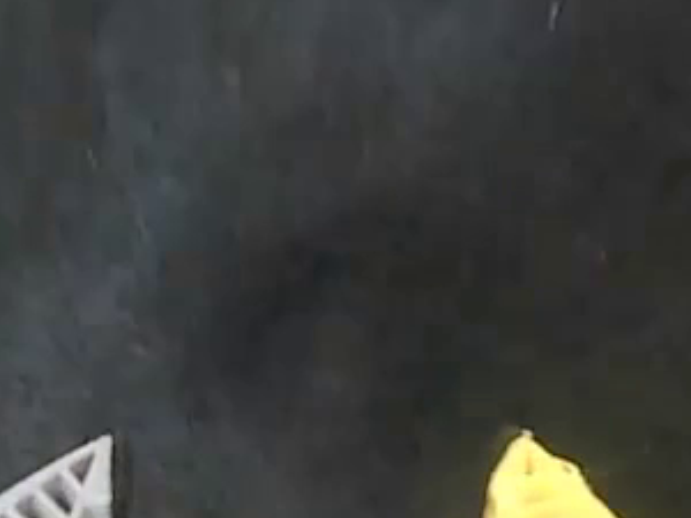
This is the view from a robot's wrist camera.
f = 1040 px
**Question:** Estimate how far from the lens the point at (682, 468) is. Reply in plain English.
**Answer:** From the viewpoint of this photo, the point at (682, 468) is 154 mm away.

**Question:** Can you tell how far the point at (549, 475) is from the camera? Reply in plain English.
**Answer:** The z-distance from the camera to the point at (549, 475) is 123 mm.

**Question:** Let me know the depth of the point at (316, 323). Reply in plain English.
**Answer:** The point at (316, 323) is at a depth of 143 mm.

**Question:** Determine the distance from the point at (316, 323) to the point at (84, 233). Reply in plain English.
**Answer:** The distance of the point at (316, 323) from the point at (84, 233) is about 34 mm.

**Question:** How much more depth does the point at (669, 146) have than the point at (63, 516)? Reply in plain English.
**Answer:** The depth of the point at (669, 146) minus the depth of the point at (63, 516) comes out to 39 mm.

